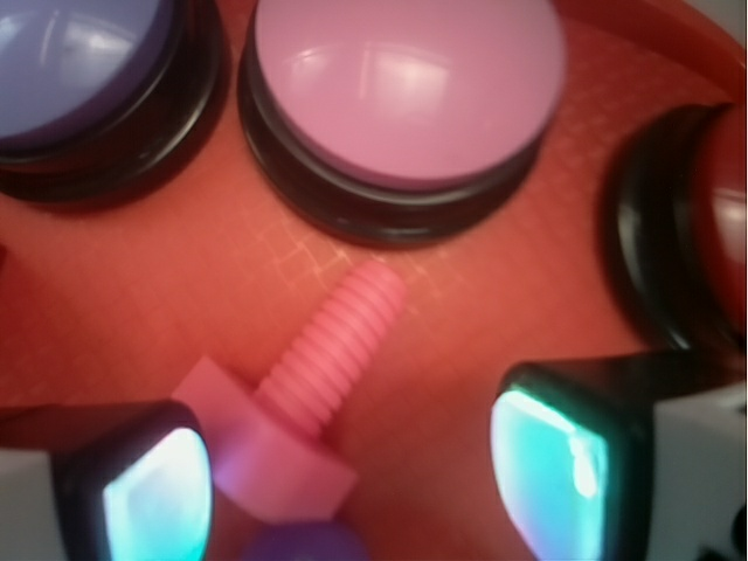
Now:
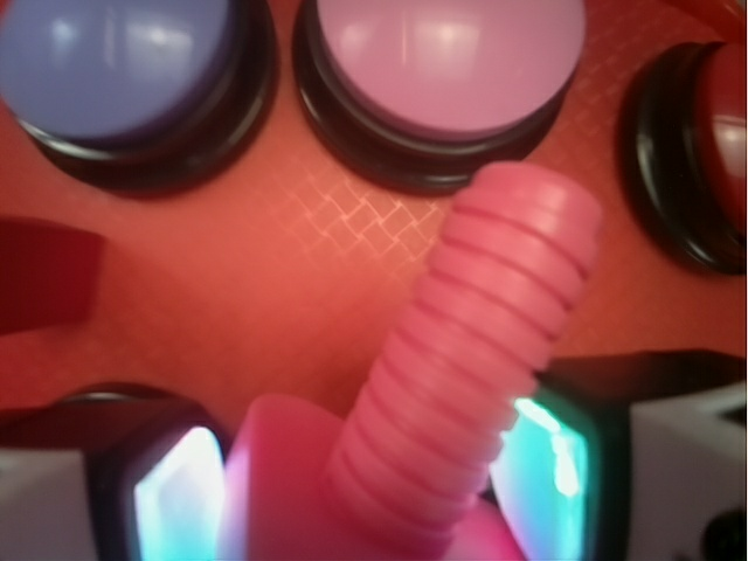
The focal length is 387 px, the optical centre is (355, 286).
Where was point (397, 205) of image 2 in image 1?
[339, 254]
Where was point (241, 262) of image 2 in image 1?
[150, 298]
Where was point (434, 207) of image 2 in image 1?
[381, 262]
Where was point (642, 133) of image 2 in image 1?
[626, 204]
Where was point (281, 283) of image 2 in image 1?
[192, 328]
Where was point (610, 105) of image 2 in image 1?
[594, 170]
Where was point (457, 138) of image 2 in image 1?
[401, 184]
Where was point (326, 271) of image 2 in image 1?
[247, 321]
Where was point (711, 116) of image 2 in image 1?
[711, 188]
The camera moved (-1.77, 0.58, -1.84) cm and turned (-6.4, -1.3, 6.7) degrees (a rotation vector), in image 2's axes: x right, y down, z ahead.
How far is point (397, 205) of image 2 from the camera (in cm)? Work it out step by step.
In image 1: (339, 254)
Lens distortion: small
Without the rotation = (339, 254) rotated by (6.4, 1.3, -6.7) degrees = (341, 212)
Disparity in x = 341 − 397 = -56 px
Pixels from centre = 341 − 355 = -14 px
Depth = (focal length × move right − pixels from centre × move ahead) ÷ disparity = (387 × (-1.77) − (-14) × (-1.84)) ÷ (-56) = (-684.99 − 25.76) ÷ (-56) = -710.75 ÷ (-56) = 12.7 cm
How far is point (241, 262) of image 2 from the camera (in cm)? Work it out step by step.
In image 1: (150, 298)
Lens distortion: small
Without the rotation = (150, 298) rotated by (6.4, 1.3, -6.7) degrees = (161, 278)
Disparity in x = 161 − 241 = -80 px
Pixels from centre = 161 − 355 = -194 px
Depth = (focal length × move right − pixels from centre × move ahead) ÷ disparity = (387 × (-1.77) − (-194) × (-1.84)) ÷ (-80) = (-684.99 − 356.96) ÷ (-80) = -1041.95 ÷ (-80) = 13.0 cm
